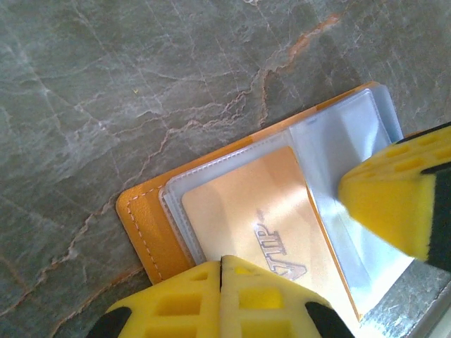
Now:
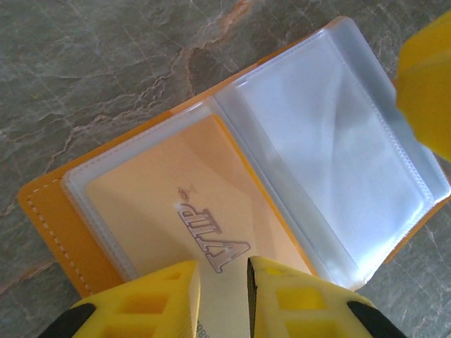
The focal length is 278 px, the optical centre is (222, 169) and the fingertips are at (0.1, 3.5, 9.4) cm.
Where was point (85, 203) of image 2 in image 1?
[180, 212]
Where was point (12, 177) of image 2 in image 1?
[109, 174]
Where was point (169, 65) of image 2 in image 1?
[249, 81]
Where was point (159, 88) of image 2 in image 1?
[241, 102]
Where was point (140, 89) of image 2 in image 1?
[226, 101]
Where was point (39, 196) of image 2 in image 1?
[137, 203]
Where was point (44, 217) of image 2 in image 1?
[140, 226]
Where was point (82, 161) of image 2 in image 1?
[181, 171]
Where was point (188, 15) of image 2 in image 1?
[265, 37]
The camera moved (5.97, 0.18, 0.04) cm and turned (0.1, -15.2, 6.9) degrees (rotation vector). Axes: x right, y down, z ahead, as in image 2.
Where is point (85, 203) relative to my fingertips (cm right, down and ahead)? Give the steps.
In image 1: (180, 212)
Lens distortion: small
Without the rotation = (180, 212) rotated by (-0.1, 15.2, -6.9) degrees = (260, 213)
Disparity in x = 260 - 85 = 175 px
Pixels from centre = 260 - 222 = 38 px
Depth = (focal length * move right - pixels from centre * move ahead) / disparity = (278 * 5.97 - 38 * 0.04) / 175 = (1659.66 - 1.52) / 175 = 1658.14 / 175 = 9.5 cm
Right of the camera = (x - centre x) * depth / focal length = (85 - 222) * 9.5 / 278 = -4.7 cm
Down from the camera = (y - centre y) * depth / focal length = (203 - 169) * 9.5 / 278 = 1.2 cm
From the fingertips = (right, down, depth) - fingertips = (-4.7, 1.2, 9.5) - (0.1, 3.5, 9.4) = (-4.8, -2.3, 0.1) cm
Between the fingers? no
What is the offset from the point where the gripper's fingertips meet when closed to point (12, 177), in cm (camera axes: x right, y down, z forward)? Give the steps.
In image 1: (109, 174)
Lens distortion: small
Without the rotation = (109, 174) rotated by (-0.1, 15.2, -6.9) degrees = (189, 183)
Disparity in x = 189 - 12 = 177 px
Pixels from centre = 189 - 222 = -33 px
Depth = (focal length * move right - pixels from centre * move ahead) / disparity = (278 * 5.97 - (-33) * 0.04) / 177 = (1659.66 - (-1.32)) / 177 = 1660.98 / 177 = 9.4 cm
Right of the camera = (x - centre x) * depth / focal length = (12 - 222) * 9.4 / 278 = -7.1 cm
Down from the camera = (y - centre y) * depth / focal length = (177 - 169) * 9.4 / 278 = 0.3 cm
From the fingertips = (right, down, depth) - fingertips = (-7.1, 0.3, 9.4) - (0.1, 3.5, 9.4) = (-7.2, -3.2, 0.0) cm
Between the fingers? no
